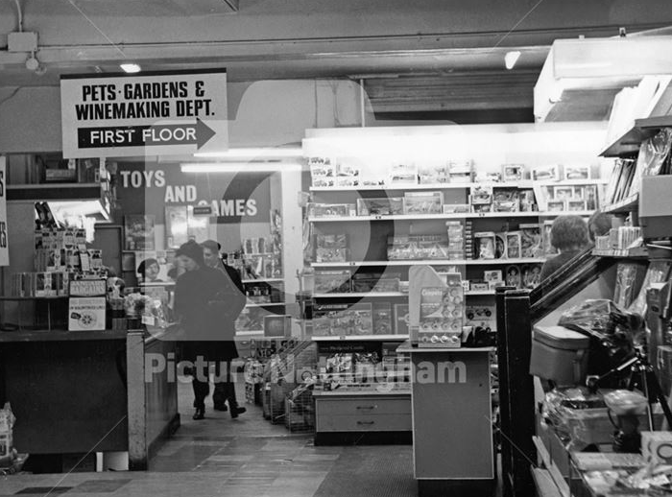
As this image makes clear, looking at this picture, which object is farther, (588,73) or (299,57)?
(299,57)

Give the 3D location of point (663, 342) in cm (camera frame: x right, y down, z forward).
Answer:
(111, 32, 350)

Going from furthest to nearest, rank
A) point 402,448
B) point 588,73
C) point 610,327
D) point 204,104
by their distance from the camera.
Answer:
point 402,448, point 204,104, point 588,73, point 610,327

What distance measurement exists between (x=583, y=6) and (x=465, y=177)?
2104mm

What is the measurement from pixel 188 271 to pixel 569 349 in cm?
796

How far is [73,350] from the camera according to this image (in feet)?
31.8

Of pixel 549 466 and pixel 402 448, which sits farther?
pixel 402 448

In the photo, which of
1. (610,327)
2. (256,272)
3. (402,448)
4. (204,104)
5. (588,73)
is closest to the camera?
(610,327)

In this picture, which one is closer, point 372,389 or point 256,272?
point 372,389

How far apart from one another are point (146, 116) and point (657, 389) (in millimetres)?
4886

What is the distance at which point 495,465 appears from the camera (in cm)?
765

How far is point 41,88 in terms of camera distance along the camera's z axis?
10.3 meters

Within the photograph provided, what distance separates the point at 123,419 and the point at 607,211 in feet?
17.0

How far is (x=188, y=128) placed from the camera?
24.3 feet

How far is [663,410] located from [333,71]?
7.62 meters

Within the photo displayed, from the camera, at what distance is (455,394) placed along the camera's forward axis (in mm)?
6997

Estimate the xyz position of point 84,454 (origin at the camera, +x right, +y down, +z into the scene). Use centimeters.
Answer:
(-236, 193, 958)

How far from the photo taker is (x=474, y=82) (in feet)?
36.9

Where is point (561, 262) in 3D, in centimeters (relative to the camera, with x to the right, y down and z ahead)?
(165, 10, 758)

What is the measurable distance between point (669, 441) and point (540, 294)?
379 cm

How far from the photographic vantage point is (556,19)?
8364 mm

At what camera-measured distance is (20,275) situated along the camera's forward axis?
9.93 meters

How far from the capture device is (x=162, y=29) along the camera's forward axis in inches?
330
